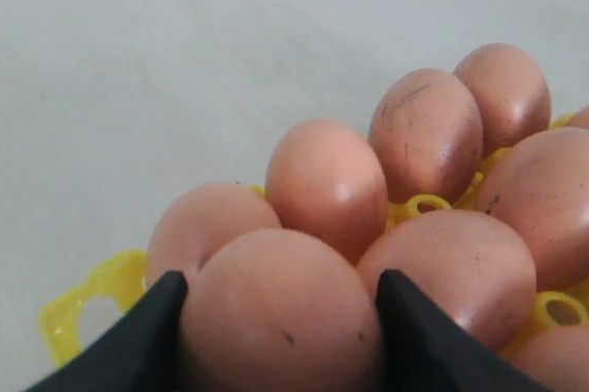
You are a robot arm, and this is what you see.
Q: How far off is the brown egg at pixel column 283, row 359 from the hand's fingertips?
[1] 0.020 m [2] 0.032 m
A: 2
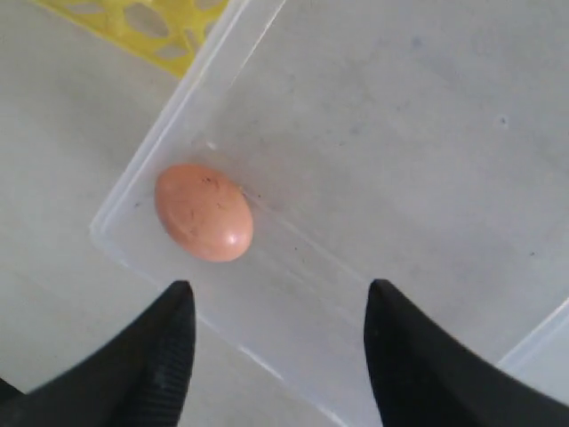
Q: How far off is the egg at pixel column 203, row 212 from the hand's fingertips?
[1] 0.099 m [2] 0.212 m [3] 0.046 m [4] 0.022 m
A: 1
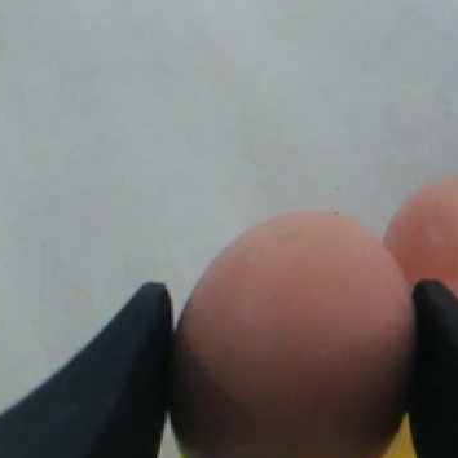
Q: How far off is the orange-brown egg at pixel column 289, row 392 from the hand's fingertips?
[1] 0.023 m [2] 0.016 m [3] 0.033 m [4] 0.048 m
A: 3
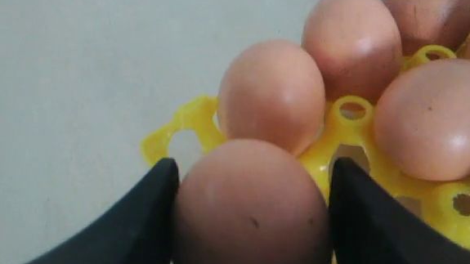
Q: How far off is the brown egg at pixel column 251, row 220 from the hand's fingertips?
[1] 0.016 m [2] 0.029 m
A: 2
